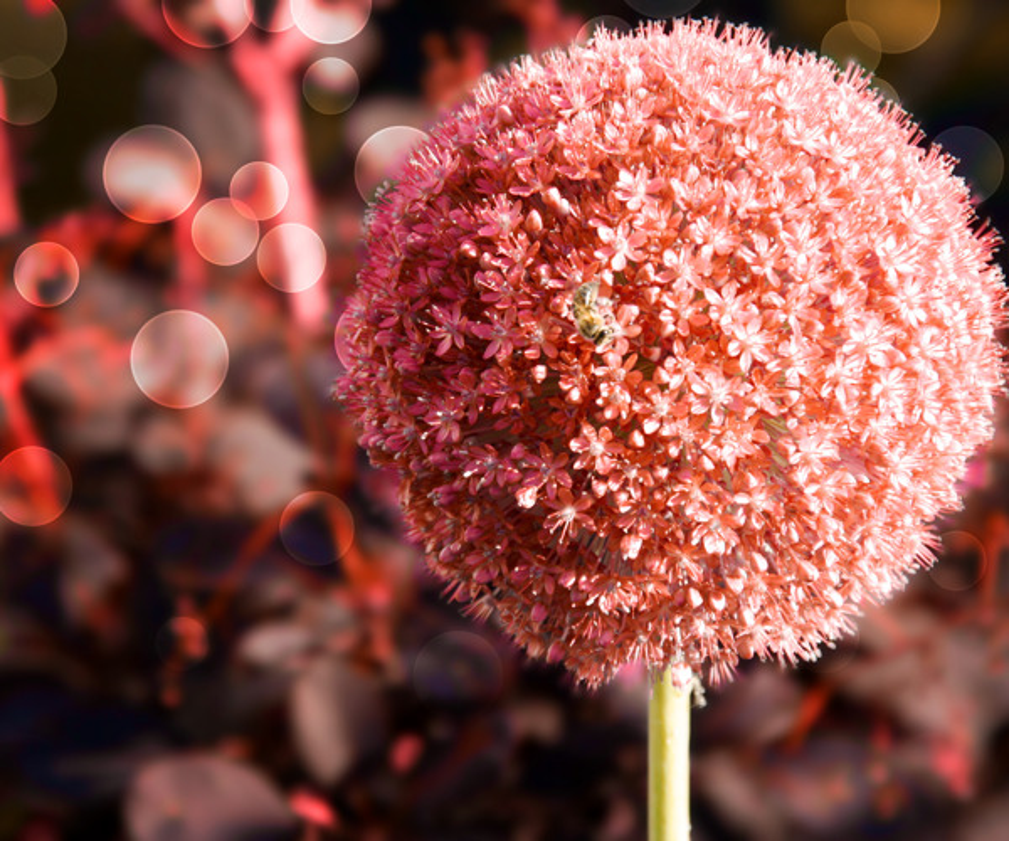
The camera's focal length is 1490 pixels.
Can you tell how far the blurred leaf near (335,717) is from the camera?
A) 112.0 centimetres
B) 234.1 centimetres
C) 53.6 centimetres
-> C)
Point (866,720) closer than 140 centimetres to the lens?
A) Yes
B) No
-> A)
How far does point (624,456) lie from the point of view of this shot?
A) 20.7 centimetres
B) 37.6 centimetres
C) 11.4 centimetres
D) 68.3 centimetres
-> B)
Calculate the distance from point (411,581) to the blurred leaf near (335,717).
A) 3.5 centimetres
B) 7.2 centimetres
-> B)
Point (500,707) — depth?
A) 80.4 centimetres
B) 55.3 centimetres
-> B)
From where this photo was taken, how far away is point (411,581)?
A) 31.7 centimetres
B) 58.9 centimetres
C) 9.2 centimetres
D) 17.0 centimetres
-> B)
